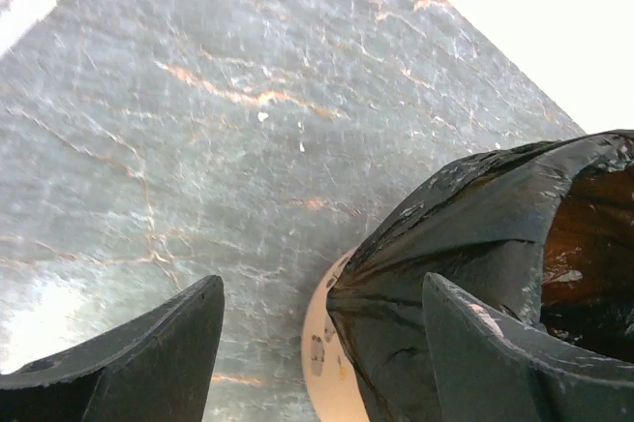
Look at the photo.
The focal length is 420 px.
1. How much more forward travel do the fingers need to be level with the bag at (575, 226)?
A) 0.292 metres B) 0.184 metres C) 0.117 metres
C) 0.117 metres
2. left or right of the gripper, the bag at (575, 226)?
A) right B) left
A) right
